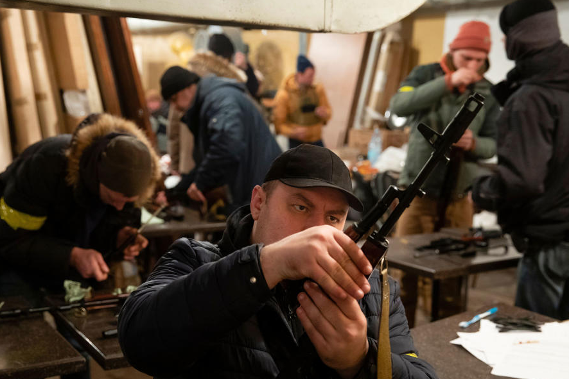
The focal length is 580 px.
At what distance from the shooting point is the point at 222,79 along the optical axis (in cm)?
428

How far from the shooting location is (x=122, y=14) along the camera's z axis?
3.61 feet

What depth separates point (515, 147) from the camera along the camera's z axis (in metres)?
2.85

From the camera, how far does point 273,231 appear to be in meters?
1.49

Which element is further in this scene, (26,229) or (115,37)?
(115,37)

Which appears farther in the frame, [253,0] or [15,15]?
[15,15]

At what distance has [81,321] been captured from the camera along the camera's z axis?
233cm

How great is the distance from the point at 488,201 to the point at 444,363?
1.40 meters

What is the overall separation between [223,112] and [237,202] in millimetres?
650

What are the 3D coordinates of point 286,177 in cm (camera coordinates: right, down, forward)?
(1, -3, 150)

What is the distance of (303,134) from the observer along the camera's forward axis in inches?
274

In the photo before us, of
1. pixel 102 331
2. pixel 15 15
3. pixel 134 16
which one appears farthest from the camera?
pixel 15 15

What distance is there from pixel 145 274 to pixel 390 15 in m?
3.47

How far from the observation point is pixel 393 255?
314 centimetres

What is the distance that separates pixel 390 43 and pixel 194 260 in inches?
314

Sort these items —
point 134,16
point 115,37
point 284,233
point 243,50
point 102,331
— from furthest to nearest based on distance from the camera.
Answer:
point 243,50, point 115,37, point 102,331, point 284,233, point 134,16

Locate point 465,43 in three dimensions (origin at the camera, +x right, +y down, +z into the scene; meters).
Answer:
(1.22, -0.99, 3.95)

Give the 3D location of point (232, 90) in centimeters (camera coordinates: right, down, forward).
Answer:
(-37, -71, 420)

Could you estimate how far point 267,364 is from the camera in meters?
1.39

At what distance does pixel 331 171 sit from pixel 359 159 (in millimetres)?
5380

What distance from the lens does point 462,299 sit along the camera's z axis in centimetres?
431

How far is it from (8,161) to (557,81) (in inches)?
145

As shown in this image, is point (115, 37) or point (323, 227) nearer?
point (323, 227)
